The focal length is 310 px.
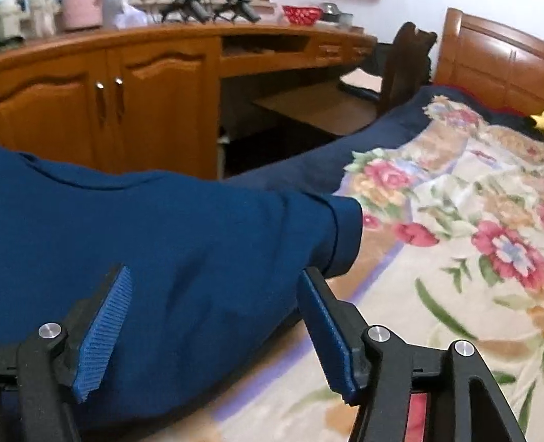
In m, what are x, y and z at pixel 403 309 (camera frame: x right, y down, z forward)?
(0.169, 0.112, 0.363)

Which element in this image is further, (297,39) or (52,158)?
(297,39)

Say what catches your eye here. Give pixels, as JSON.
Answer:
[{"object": "garment", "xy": [100, 237]}]

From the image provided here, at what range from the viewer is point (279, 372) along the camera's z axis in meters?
0.283

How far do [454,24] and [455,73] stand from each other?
0.283 metres

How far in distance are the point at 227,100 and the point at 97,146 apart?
2.120 ft

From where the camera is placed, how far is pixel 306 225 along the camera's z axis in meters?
0.235

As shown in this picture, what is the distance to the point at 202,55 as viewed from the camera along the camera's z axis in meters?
0.846

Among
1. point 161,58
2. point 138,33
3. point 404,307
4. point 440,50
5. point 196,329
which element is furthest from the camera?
point 440,50

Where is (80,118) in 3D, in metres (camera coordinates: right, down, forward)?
(-0.481, -0.256, 0.659)

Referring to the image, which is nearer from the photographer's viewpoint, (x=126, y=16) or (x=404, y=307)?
(x=404, y=307)

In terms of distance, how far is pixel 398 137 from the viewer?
0.833 meters

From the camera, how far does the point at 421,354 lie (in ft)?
0.260

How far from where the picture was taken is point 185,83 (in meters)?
0.853

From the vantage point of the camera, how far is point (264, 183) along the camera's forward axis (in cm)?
54.1

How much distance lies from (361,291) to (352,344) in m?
0.321

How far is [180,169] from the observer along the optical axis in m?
1.020

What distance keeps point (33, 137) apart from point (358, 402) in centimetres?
82.4
